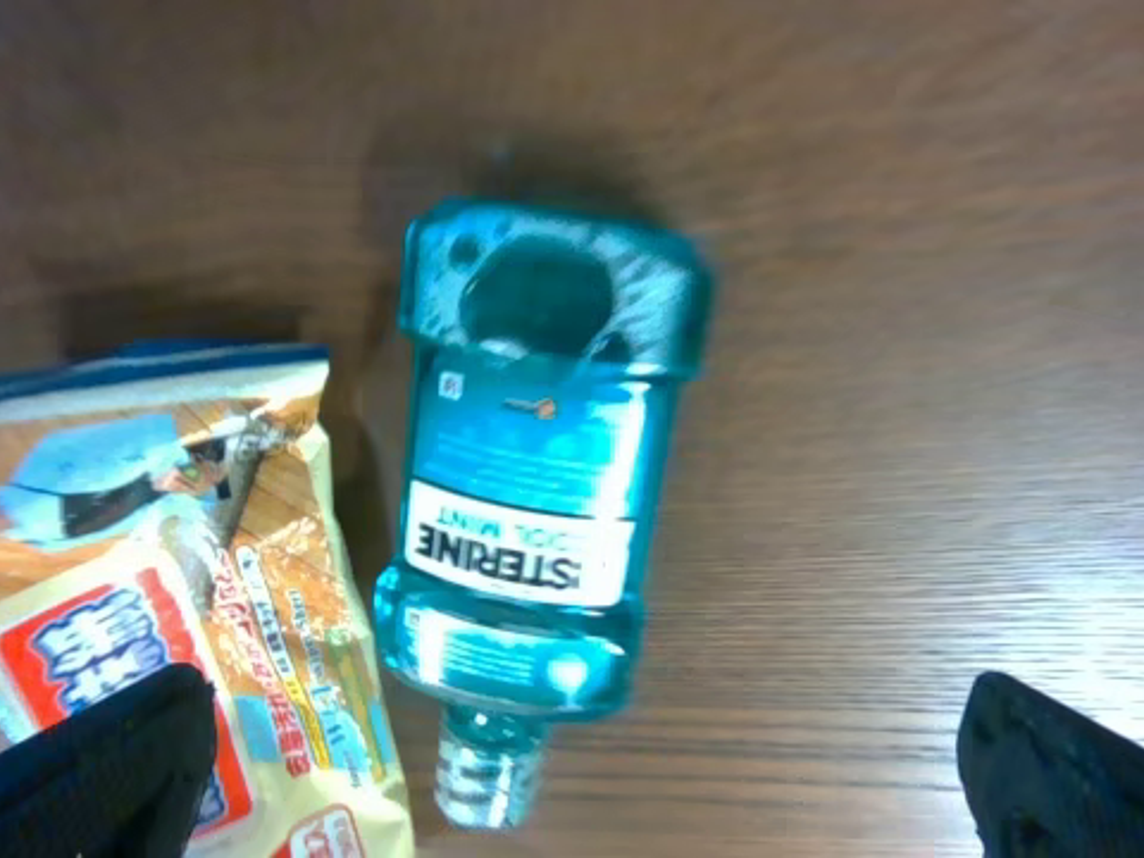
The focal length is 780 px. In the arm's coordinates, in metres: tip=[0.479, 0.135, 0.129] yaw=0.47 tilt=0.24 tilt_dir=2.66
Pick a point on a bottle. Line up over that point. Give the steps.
Bottle: pixel (556, 299)
Going straight down, the gripper lands at: (641, 476)
Offset right in the image ≈ -0.019 m
Offset up in the image ≈ 0.044 m
Image right, in the arm's axes = (cos(yaw), sin(yaw)) = (cos(0.47), sin(0.47)) = (0.892, 0.453)
Image up, in the arm's axes = (-sin(yaw), cos(yaw)) = (-0.453, 0.892)
Move = offset right · image right + offset up · image up = -0.019 · (0.892, 0.453) + 0.044 · (-0.453, 0.892) = (-0.037, 0.031) m
New position = tip + move = (0.479, 0.135) + (-0.037, 0.031) = (0.442, 0.166) m
Distance to move = √((-0.037)² + 0.031²) = 0.048 m
Already lined up (within 0.02 m)? 0.048 ≥ 0.02, so no
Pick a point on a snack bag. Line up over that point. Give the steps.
Snack bag: pixel (91, 499)
Going straight down, the gripper lands at: (641, 476)
Offset right in the image ≈ -0.135 m
Offset up in the image ≈ -0.007 m
Image right, in the arm's axes = (cos(yaw), sin(yaw)) = (cos(0.47), sin(0.47)) = (0.892, 0.453)
Image up, in the arm's axes = (-sin(yaw), cos(yaw)) = (-0.453, 0.892)
Move = offset right · image right + offset up · image up = -0.135 · (0.892, 0.453) + (-0.007) · (-0.453, 0.892) = (-0.117, -0.067) m
New position = tip + move = (0.479, 0.135) + (-0.117, -0.067) = (0.362, 0.068) m
Distance to move = √((-0.117)² + (-0.067)²) = 0.135 m
Already lined up (within 0.02 m)? 0.135 ≥ 0.02, so no
